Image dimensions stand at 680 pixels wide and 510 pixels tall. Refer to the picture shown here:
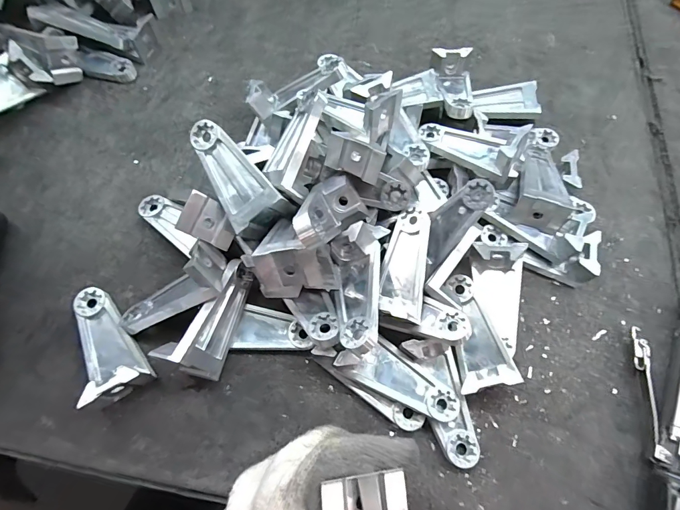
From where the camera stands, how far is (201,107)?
40.8 centimetres

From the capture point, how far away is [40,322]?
1.022ft

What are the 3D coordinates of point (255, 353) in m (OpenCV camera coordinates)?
(-0.070, 0.081, 0.308)

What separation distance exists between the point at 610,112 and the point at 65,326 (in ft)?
1.914

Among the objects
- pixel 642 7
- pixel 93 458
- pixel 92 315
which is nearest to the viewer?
pixel 93 458

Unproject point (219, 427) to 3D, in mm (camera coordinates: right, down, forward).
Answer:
(-93, 133, 288)

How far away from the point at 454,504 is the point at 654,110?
0.465 metres

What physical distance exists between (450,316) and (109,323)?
0.274 m

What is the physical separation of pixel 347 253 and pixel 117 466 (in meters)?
0.232

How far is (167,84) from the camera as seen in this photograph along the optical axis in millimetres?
417

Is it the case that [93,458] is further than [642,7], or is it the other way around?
[642,7]

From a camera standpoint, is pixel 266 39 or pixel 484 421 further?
pixel 266 39

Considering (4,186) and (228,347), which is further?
(4,186)

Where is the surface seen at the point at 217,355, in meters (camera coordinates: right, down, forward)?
(-0.094, 0.077, 0.287)

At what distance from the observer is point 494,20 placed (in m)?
0.472

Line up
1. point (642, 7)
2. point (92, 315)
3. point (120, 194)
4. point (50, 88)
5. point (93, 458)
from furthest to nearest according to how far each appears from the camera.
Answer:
point (642, 7), point (50, 88), point (120, 194), point (92, 315), point (93, 458)

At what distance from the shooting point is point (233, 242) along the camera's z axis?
29.9 centimetres

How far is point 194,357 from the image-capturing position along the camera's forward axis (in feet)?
0.878

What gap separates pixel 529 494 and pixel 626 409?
4.24 inches

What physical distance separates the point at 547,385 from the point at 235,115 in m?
0.398

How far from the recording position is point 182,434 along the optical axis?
0.283 meters

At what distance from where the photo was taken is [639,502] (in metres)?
0.274

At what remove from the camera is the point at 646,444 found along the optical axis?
0.942 ft
